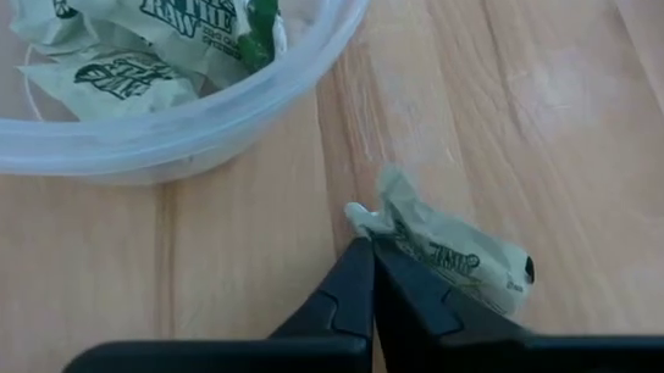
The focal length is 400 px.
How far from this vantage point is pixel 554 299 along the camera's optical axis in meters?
0.119

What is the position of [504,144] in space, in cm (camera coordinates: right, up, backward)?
(5.8, 1.4, -13.3)

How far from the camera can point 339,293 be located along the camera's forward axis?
0.073 m

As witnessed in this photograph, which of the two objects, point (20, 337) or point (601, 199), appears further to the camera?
point (601, 199)

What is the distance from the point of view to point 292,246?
107 mm

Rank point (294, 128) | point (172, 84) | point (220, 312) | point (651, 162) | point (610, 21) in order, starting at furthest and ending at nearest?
1. point (610, 21)
2. point (651, 162)
3. point (294, 128)
4. point (220, 312)
5. point (172, 84)

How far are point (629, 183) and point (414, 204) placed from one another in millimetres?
92

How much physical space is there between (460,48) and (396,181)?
0.066m

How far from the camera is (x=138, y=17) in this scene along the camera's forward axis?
0.089 metres

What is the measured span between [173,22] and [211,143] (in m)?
0.047

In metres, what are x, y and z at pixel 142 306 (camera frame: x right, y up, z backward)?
(-0.046, -0.029, -0.095)

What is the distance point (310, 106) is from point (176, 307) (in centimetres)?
6.8

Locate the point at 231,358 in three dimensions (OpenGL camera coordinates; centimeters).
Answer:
(-0.9, -1.5, -3.5)

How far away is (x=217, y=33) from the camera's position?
0.094 meters

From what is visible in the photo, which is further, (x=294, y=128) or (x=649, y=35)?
(x=649, y=35)

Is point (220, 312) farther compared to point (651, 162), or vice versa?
point (651, 162)

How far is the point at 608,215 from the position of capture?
13.3cm

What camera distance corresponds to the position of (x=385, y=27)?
0.453 feet

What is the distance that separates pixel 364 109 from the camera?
0.126m

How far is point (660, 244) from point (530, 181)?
5.1 centimetres

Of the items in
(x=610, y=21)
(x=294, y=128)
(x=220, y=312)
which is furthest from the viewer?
(x=610, y=21)

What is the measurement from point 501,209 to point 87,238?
11.8 cm

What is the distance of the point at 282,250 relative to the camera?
0.107 metres
